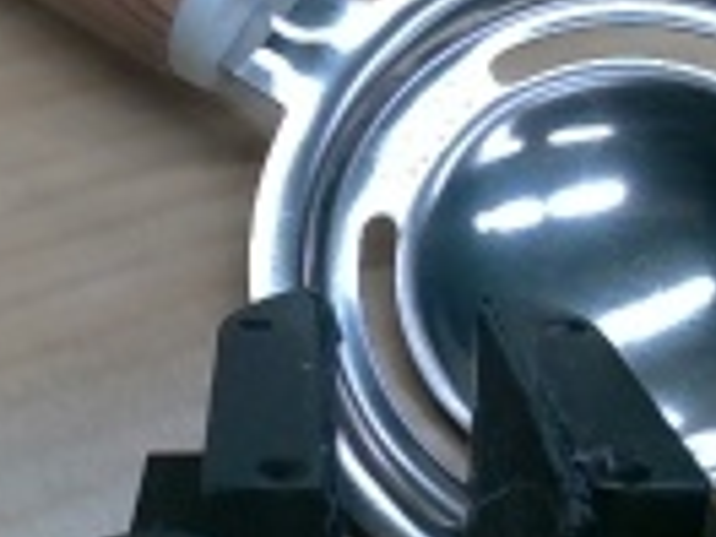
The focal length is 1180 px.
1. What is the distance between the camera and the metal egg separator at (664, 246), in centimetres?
11.9 centimetres
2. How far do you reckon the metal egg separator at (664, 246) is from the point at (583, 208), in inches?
0.4 inches
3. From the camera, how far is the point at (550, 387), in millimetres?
82 millimetres
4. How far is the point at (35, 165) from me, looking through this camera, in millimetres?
126 millimetres
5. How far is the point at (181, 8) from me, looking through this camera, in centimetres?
11.8 centimetres
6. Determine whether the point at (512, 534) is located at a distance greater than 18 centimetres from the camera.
no
